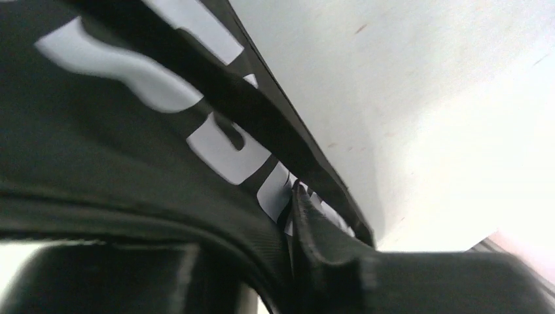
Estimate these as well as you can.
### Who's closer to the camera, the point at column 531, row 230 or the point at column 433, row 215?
the point at column 433, row 215

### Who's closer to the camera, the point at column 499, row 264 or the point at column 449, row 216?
the point at column 499, row 264

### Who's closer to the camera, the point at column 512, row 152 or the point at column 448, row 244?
the point at column 512, row 152

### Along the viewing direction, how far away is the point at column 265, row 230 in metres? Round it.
0.09 m

